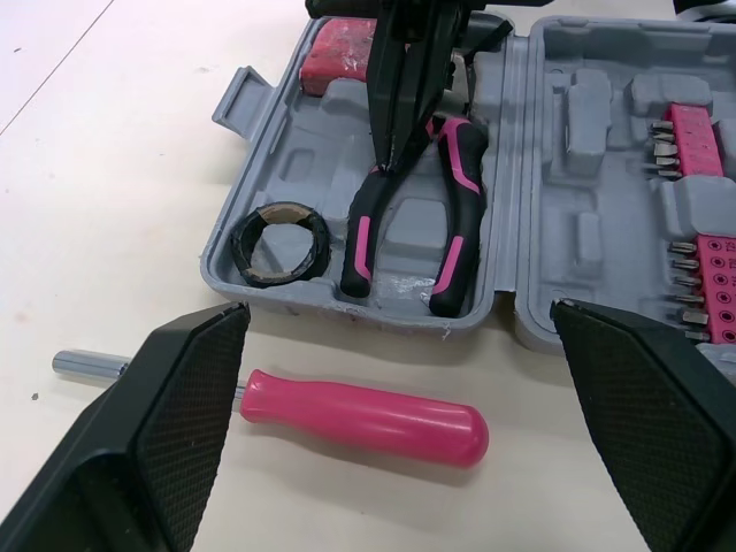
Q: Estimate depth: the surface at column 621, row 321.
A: about 7.7 centimeters
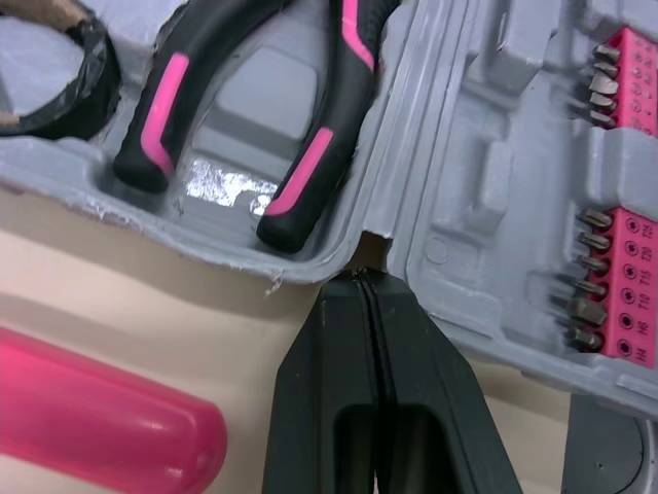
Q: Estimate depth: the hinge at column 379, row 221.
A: about 9.6 centimeters
